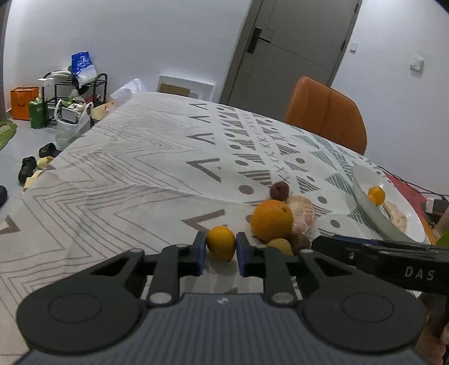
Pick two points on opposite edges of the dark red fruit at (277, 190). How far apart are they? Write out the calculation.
Physical size ≈ 2.5 cm
Edge pixels: (269, 188), (289, 193)
Apparent size = √((289 − 269)² + (193 − 188)²) = 21 px
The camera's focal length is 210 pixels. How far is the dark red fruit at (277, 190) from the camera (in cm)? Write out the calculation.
Distance from the camera = focal length × physical size / apparent size = 210 × 2.5 / 21 = 25.0 cm
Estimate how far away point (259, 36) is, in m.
1.29
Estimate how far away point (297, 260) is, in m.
0.10
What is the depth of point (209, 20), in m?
1.20
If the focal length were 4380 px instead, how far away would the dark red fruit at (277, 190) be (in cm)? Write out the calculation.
Distance from the camera = focal length × physical size / apparent size = 4380 × 2.5 / 21 = 521.4 cm
